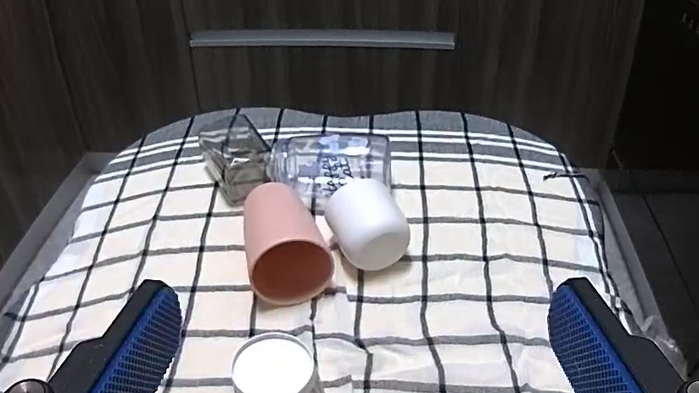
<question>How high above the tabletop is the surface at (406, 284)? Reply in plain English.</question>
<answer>Its height is 0.000 meters.</answer>
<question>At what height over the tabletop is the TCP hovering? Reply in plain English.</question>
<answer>The tips are 0.261 meters up.</answer>
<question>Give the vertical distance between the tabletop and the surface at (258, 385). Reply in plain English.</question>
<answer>Its height is 0.092 meters.</answer>
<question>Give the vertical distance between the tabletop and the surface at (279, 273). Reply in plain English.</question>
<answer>Its height is 0.017 meters.</answer>
